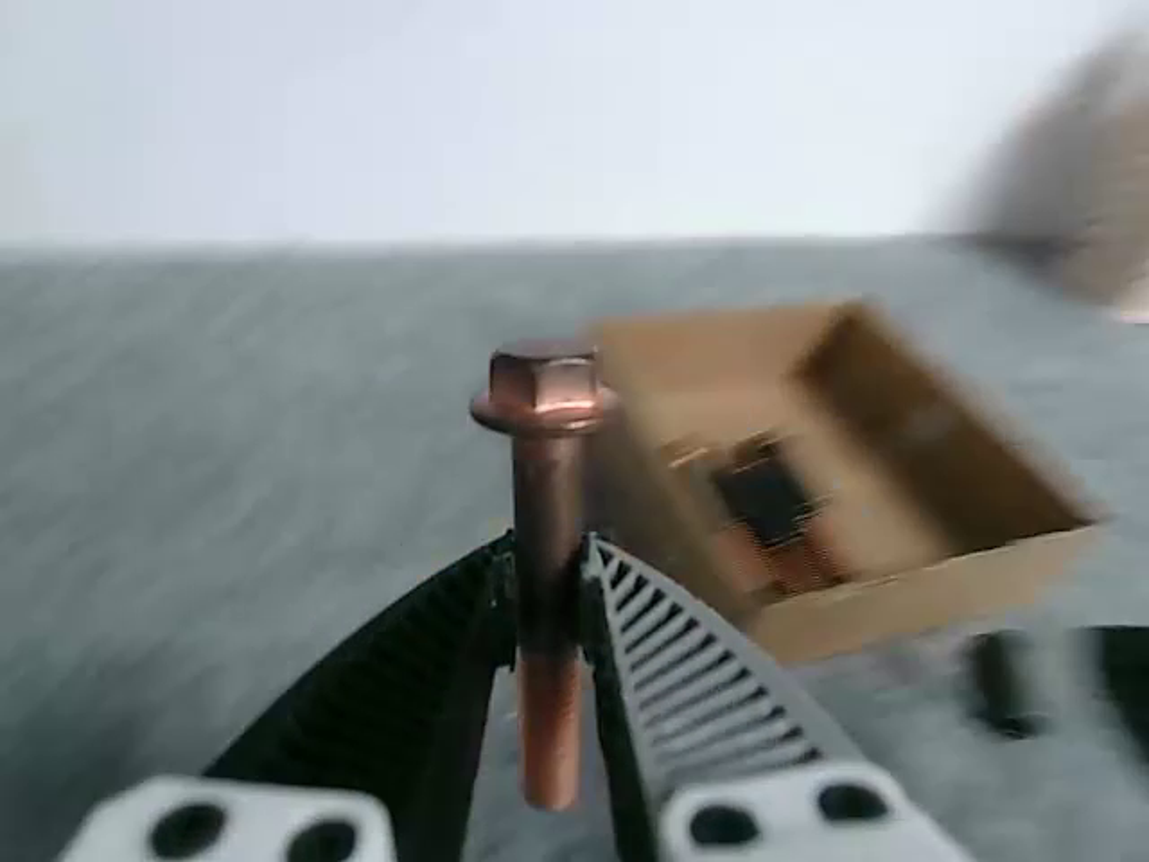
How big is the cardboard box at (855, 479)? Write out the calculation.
Physical size ≈ 17.1 cm
Opposite edges: (603, 496), (1036, 467)
Size in the image = √((1036 − 603)² + (496 − 467)²) = 434 px
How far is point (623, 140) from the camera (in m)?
0.483
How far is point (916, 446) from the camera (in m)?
0.372
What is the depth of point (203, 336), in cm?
40.3
